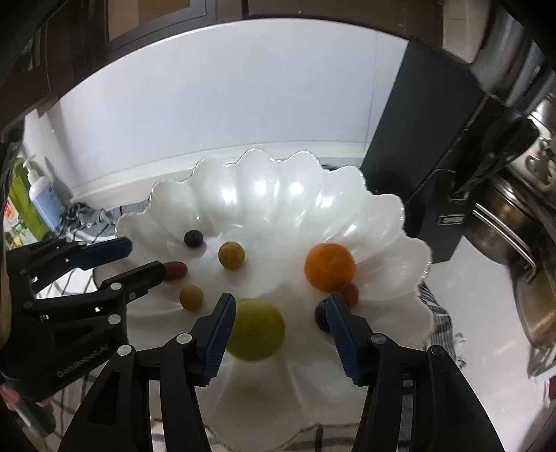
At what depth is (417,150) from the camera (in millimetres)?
148

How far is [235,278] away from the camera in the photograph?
20.5 cm

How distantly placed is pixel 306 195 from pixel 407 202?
0.115 metres

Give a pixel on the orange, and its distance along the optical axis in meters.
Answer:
(329,266), 0.172 meters

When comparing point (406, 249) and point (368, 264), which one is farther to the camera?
point (368, 264)

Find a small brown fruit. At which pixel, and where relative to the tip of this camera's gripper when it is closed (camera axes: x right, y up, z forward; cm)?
(349, 292), offset (5.3, -0.5, 3.0)

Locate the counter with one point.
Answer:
[480,306]

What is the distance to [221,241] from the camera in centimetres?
23.6

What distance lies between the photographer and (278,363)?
0.485 ft

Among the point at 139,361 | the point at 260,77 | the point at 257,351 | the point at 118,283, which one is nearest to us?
the point at 139,361

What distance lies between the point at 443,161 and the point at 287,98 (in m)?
0.211

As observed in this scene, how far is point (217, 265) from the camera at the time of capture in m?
0.215

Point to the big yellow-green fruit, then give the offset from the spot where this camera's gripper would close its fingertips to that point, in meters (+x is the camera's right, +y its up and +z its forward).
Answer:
(257, 330), offset (-0.016, -0.023, 0.001)

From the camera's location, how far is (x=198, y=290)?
17.9cm

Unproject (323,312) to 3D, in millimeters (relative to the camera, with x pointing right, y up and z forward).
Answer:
(33, -58, 161)

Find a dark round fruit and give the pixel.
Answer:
[321,318]

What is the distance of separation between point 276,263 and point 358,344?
0.147 m

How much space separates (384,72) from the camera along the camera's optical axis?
0.206m

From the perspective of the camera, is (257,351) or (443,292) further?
(443,292)

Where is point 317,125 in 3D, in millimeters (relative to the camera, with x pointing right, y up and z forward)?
(53, 164, 274)

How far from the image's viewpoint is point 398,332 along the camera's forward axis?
11.9cm

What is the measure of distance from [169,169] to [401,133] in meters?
0.317
